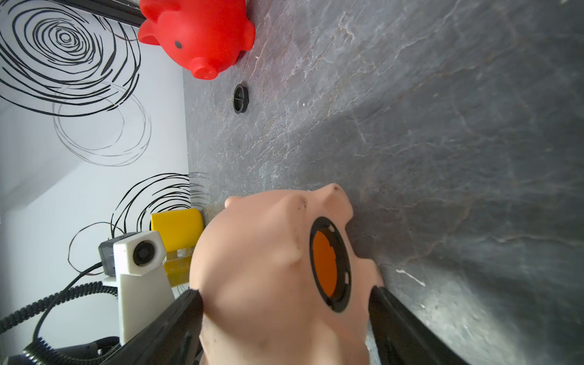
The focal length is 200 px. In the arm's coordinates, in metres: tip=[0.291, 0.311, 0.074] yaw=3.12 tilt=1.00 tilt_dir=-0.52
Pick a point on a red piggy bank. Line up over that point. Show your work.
Red piggy bank: at (201, 31)
Going straight down, the gripper lands at: (296, 300)
Error right in the picture ≈ -0.150 m
Error up in the picture ≈ 0.185 m
Picture right, in the arm's axes = (cos(yaw), sin(yaw)) = (cos(3.12), sin(3.12)) = (-1.000, 0.022)
Picture up, in the arm's axes = (-sin(yaw), cos(yaw)) = (-0.022, -1.000)
Move = error right × picture right + error up × picture up = -0.150 × (-1.000, 0.022) + 0.185 × (-0.022, -1.000) = (0.146, -0.188) m
Goal = tip + move = (0.291, 0.311) + (0.146, -0.188) = (0.437, 0.123) m
Length of the move = √(0.146² + (-0.188)²) = 0.238 m
Already lined up (within 0.02 m)? 0.238 ≥ 0.02, so no
